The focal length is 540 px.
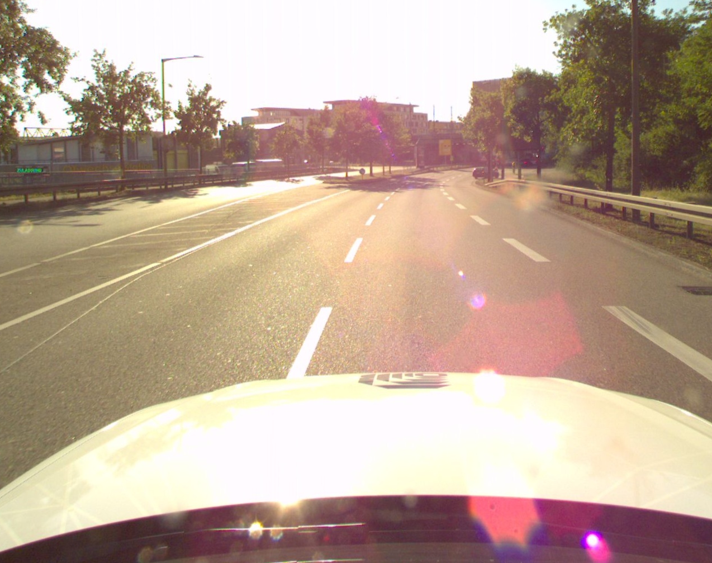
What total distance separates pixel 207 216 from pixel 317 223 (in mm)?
4898

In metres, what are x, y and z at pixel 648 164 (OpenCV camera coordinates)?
(14.74, -5.67, 25.72)

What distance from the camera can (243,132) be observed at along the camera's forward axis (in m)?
52.7

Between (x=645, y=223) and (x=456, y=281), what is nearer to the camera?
(x=456, y=281)

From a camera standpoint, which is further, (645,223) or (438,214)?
(438,214)

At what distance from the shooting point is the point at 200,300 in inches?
270

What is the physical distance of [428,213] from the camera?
18522mm

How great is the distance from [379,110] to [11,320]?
206 feet

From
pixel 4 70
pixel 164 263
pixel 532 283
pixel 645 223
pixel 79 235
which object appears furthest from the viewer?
pixel 4 70

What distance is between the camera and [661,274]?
7.62 metres

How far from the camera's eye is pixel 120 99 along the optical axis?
1145 inches

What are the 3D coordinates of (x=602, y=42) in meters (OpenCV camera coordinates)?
(7.02, -6.59, 13.93)

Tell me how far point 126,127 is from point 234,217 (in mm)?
16730

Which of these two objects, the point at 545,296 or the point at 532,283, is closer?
the point at 545,296

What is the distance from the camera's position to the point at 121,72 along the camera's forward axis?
30036 mm

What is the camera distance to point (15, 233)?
45.3 feet

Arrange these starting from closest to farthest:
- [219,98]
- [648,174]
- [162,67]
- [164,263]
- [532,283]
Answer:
[532,283] → [164,263] → [648,174] → [162,67] → [219,98]

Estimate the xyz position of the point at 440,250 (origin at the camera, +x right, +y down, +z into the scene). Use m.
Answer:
(1.62, -0.60, 10.29)

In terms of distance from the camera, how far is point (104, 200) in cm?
2608

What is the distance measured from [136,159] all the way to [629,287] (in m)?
59.4

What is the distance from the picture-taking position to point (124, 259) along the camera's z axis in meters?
10.1

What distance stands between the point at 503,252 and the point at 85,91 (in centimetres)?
2804

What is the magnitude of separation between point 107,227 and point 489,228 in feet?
33.4
